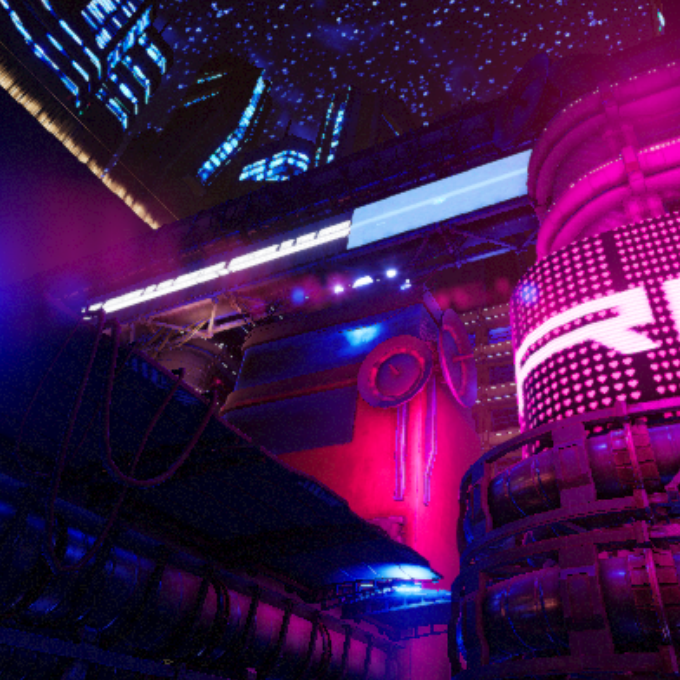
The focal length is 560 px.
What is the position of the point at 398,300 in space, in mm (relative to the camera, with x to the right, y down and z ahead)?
(3590, -2415, 32843)

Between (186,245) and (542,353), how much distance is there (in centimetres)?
3670

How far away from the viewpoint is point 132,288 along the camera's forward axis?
153 ft

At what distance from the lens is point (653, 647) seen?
10337 millimetres

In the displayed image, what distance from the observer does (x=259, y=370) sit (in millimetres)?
36164

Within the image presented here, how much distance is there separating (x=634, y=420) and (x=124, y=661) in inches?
455

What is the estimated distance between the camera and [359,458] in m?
27.7

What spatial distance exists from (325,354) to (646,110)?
69.5 ft

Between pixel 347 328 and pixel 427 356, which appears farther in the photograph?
pixel 347 328

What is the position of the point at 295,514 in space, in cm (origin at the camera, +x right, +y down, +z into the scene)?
(-89, 375, 1263)

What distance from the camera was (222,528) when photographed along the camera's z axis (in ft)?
45.1

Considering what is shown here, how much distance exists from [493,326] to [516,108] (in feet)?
98.7

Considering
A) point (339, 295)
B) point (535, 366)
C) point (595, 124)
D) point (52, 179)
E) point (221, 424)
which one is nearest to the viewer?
point (221, 424)

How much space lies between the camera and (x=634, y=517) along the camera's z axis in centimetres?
1205

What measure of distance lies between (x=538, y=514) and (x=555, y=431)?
1.84 meters

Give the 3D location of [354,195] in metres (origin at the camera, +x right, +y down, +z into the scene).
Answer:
(1.16, -10.20, 38.12)

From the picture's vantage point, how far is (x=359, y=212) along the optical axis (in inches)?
1440

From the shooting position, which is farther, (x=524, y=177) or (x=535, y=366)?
(x=524, y=177)

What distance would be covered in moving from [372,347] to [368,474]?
7.85m

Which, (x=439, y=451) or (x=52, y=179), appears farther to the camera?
(x=52, y=179)

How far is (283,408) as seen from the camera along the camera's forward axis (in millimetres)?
32856

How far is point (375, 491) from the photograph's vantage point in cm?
2621

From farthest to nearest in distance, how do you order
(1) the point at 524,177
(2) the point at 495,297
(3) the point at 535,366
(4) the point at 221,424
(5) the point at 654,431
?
(2) the point at 495,297, (1) the point at 524,177, (3) the point at 535,366, (5) the point at 654,431, (4) the point at 221,424
